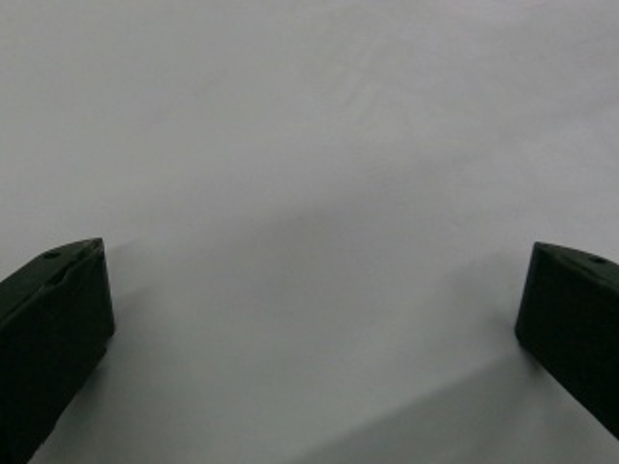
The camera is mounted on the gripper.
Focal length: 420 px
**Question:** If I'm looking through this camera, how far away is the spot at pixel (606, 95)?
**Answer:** 0.140 metres

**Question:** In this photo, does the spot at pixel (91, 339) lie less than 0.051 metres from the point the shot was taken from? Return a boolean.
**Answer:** false

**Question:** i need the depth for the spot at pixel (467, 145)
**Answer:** 0.128 metres

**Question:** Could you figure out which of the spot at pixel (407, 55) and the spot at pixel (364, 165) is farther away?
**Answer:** the spot at pixel (407, 55)

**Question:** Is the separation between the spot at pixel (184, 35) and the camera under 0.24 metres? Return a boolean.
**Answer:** true

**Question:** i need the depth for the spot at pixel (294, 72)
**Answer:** 0.137 metres

